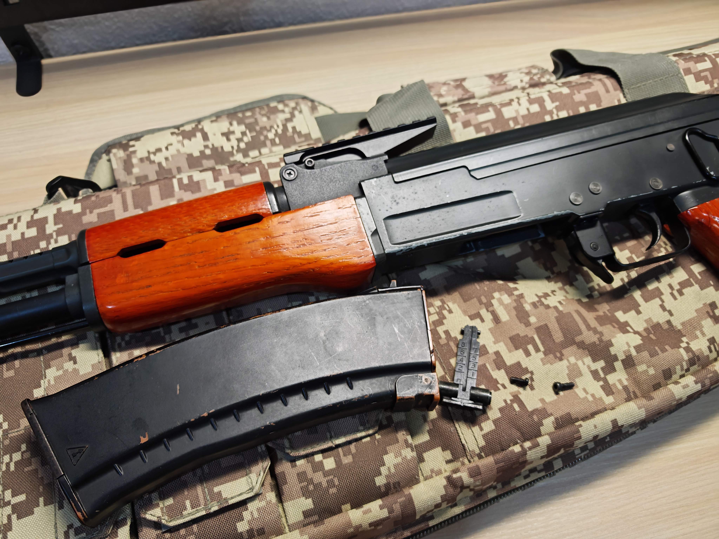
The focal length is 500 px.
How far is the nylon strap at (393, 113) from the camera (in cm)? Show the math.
Edge pixels: (324, 142), (436, 102)
True span: about 8.6 cm
Span in the image = sqrt((436 - 324)^2 + (142 - 102)^2) = 119 px
Distance = focal length * true span / span in the image = 500 * 8.6 / 119 = 36.1 cm
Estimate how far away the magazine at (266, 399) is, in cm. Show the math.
Edge pixels: (50, 461), (429, 333)
True span: about 22.2 cm
Span in the image = sqrt((429 - 50)^2 + (461 - 333)^2) = 400 px
Distance = focal length * true span / span in the image = 500 * 22.2 / 400 = 27.8 cm
